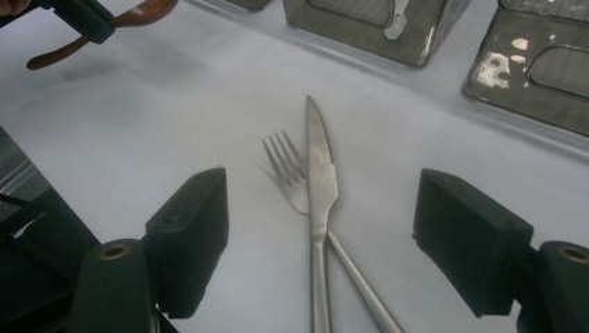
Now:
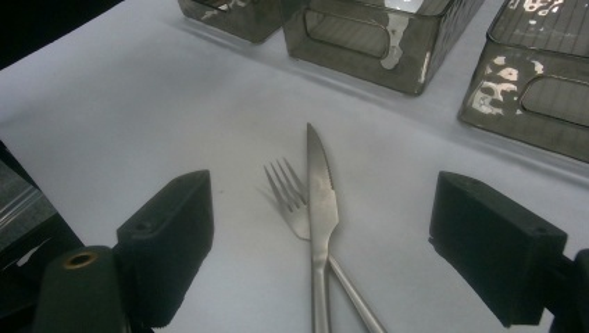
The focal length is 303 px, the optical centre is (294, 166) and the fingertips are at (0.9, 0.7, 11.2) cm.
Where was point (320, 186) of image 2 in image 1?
[319, 160]
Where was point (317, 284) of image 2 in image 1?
[315, 257]
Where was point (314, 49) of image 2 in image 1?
[315, 17]
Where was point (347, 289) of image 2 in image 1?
[346, 262]
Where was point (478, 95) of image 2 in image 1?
[484, 66]
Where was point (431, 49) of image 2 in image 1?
[437, 18]
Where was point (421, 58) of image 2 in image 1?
[427, 29]
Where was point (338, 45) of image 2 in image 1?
[340, 13]
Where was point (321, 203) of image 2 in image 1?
[320, 177]
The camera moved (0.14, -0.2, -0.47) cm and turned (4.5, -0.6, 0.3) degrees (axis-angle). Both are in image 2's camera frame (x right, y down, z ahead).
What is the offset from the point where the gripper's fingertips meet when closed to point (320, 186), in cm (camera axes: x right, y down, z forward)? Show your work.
Same point in image 1: (319, 160)
Lens distortion: small
Corrected for the turn = (319, 160) rotated by (-4.5, 0.6, -0.3) degrees = (322, 184)
Shift in x = 322 - 320 = 2 px, too small to triangulate
Depth ≈ 22.5 cm
Right of the camera = (x - centre x) * depth / focal length = (320 - 294) * 22.5 / 303 = 1.9 cm
Down from the camera = (y - centre y) * depth / focal length = (186 - 166) * 22.5 / 303 = 1.5 cm
Offset = (right, down, depth) - fingertips = (1.9, 1.5, 22.5) - (0.9, 0.7, 11.2) = (1.0, 0.8, 11.3) cm
Between the fingers? no
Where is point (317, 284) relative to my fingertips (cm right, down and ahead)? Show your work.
Same point in image 1: (315, 257)
Lens distortion: small
Corrected for the turn = (315, 257) rotated by (-4.5, 0.6, -0.3) degrees = (319, 284)
Shift in x = 319 - 317 = 2 px, too small to triangulate
Depth ≈ 18.7 cm
Right of the camera = (x - centre x) * depth / focal length = (317 - 294) * 18.7 / 303 = 1.4 cm
Down from the camera = (y - centre y) * depth / focal length = (284 - 166) * 18.7 / 303 = 7.3 cm
Offset = (right, down, depth) - fingertips = (1.4, 7.3, 18.7) - (0.9, 0.7, 11.2) = (0.5, 6.6, 7.5) cm
Between the fingers? no
